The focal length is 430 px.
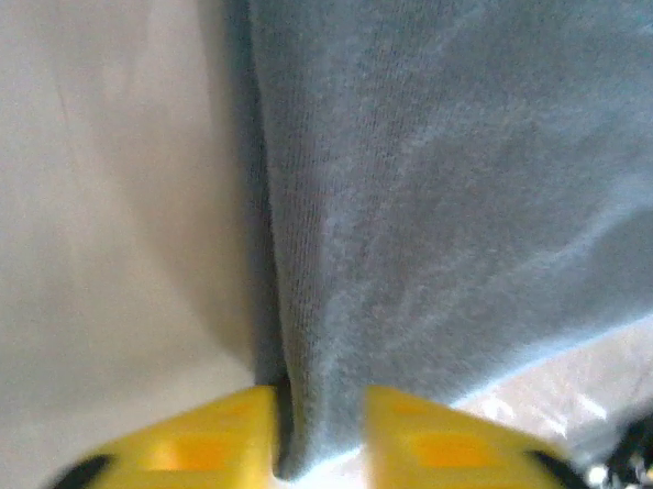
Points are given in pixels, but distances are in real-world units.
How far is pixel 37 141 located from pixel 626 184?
0.171 metres

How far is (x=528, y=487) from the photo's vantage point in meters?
0.056

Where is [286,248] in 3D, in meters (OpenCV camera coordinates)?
(-0.009, 0.001, 0.093)

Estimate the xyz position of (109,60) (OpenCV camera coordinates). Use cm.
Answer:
(-3.2, -2.7, 6.2)

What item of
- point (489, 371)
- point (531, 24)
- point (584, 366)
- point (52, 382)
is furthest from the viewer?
point (584, 366)

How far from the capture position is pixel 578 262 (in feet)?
0.518

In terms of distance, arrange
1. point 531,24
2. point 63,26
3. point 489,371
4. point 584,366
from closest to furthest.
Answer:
point 63,26, point 531,24, point 489,371, point 584,366

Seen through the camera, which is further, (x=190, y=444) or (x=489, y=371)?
(x=489, y=371)

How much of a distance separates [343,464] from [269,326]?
2.94 inches

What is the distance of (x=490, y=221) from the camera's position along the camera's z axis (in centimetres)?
12.4

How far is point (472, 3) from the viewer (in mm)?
92

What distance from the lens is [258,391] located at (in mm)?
85

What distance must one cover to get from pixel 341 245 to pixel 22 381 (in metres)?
0.070

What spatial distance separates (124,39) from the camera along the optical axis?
0.062m

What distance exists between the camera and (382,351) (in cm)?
12.4

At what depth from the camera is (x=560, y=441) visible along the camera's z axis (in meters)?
0.261

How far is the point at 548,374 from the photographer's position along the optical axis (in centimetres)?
20.4

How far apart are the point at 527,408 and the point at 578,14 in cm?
17.4

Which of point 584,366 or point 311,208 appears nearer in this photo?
point 311,208

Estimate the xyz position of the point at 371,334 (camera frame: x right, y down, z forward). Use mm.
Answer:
(12, 25, 119)

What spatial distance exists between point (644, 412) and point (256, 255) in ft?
1.206

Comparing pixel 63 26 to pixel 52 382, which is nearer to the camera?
pixel 63 26

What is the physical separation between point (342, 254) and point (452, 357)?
6.4 cm
